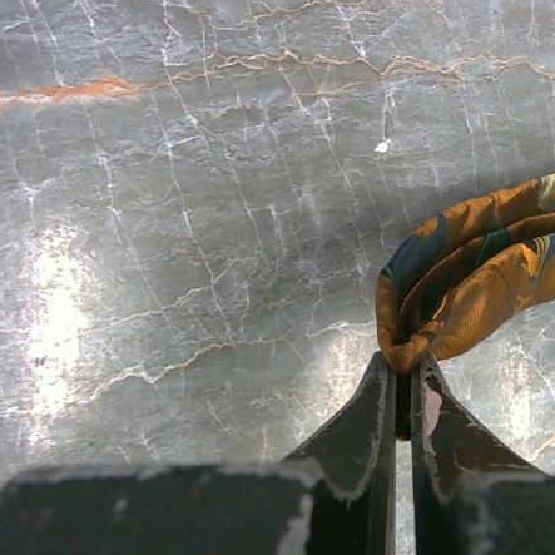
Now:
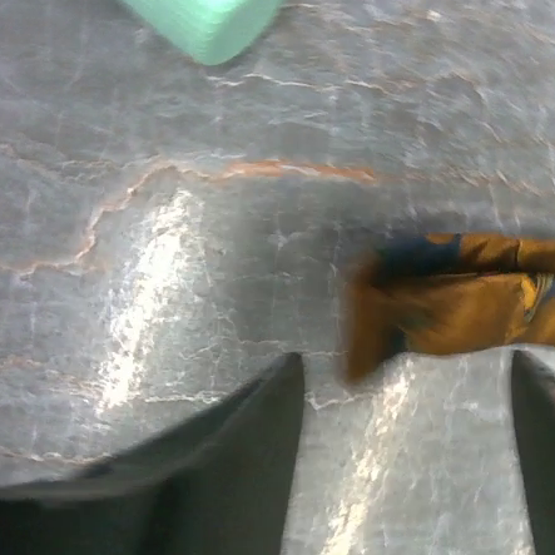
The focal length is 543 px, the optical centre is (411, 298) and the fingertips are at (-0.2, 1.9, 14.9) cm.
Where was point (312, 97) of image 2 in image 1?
[4, 1]
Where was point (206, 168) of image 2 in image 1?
out of view
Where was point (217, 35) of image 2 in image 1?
out of view
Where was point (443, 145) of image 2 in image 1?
[206, 30]
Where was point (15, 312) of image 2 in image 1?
out of view
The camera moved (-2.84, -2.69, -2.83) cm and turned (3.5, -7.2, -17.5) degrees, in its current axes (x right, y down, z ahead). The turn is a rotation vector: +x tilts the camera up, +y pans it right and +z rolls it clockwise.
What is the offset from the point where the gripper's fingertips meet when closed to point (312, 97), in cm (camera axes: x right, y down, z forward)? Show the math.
Same point in image 1: (4, 1)
Lens distortion: small
With the camera's turn undone = (4, 1) rotated by (-3.5, 7.2, 17.5) degrees = (202, -26)
Parallax in y = -26 - 97 = -123 px
Pixels from centre = -26 - 298 = -324 px
Depth = (focal length × move down - pixels from centre × move ahead) / parallax = (543 × (-2.69) - (-324) × (-2.83)) / (-123) = (-1460.67 - 916.92) / (-123) = -2377.59 / (-123) = 19.3 cm
Right of the camera = (x - centre x) × depth / focal length = (312 - 411) × 19.3 / 543 = -3.5 cm
Down from the camera = (y - centre y) × depth / focal length = (97 - 298) × 19.3 / 543 = -7.1 cm
From the fingertips = (right, down, depth) - fingertips = (-3.5, -7.1, 19.3) - (-0.2, 1.9, 14.9) = (-3.3, -9.0, 4.4) cm
Between the fingers? no
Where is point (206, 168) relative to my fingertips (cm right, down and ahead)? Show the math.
Same point in image 1: out of view, so can't triangulate
Depth ≈ 18.3 cm
Right of the camera = (x - centre x) × depth / focal length = (206 - 411) × 18.3 / 543 = -6.9 cm
Down from the camera = (y - centre y) × depth / focal length = (168 - 298) × 18.3 / 543 = -4.4 cm
From the fingertips = (right, down, depth) - fingertips = (-6.9, -4.4, 18.3) - (-0.2, 1.9, 14.9) = (-6.7, -6.3, 3.4) cm
Between the fingers? no
